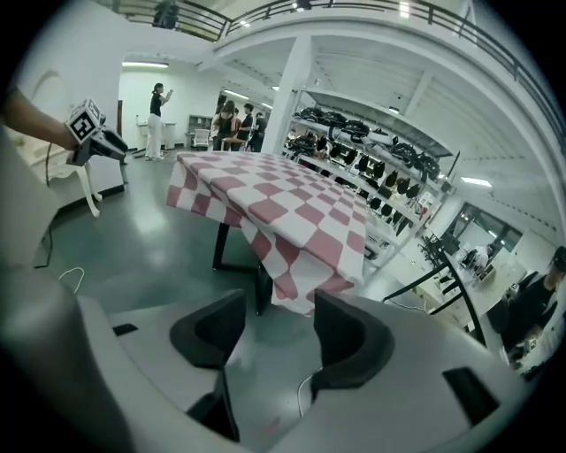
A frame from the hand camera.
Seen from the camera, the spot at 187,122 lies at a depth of 3071mm.
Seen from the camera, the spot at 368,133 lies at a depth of 1160mm.
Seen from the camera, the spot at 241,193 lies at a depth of 300mm.
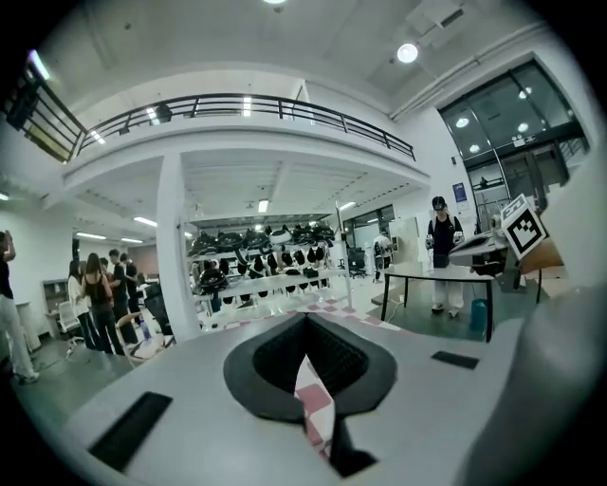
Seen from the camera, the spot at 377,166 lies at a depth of 2208mm.
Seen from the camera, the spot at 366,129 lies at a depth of 2506mm.
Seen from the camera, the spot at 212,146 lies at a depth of 1302mm.
